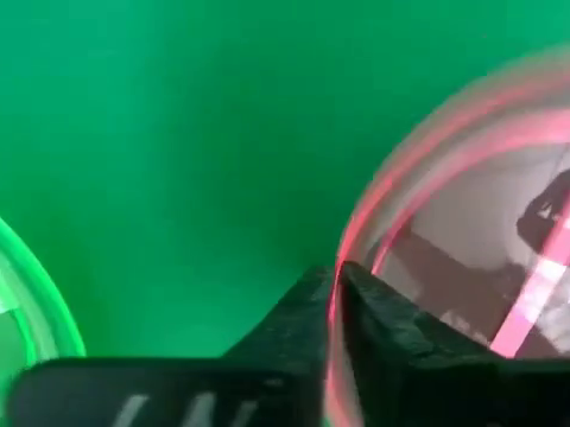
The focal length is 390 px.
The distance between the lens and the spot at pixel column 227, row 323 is 11.9 centimetres.
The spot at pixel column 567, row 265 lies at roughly 12.8 centimetres from the camera.
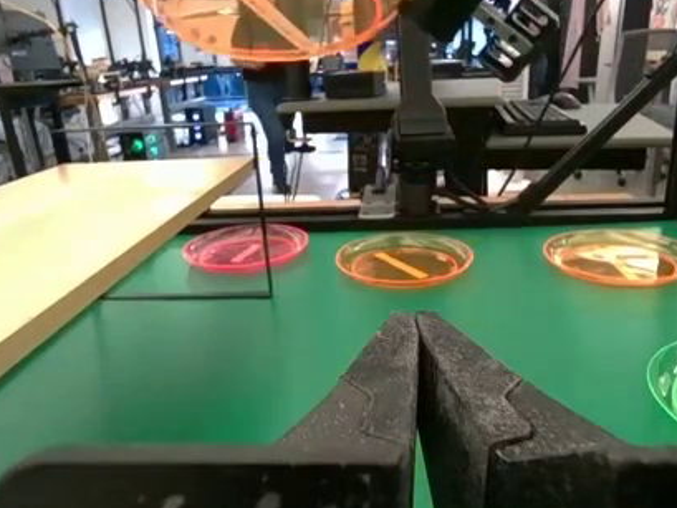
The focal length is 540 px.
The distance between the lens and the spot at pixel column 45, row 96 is 367.2 centimetres.
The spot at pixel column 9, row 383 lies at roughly 45.5 centimetres from the camera.
